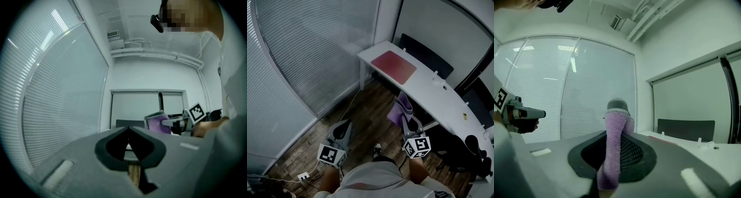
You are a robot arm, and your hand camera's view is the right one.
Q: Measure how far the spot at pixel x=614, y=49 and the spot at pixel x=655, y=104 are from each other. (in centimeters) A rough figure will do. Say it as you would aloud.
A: one hundred forty-six centimetres
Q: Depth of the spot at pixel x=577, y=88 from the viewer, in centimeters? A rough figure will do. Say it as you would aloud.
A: ninety centimetres
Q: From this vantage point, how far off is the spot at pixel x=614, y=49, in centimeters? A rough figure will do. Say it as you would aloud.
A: one hundred twenty-seven centimetres
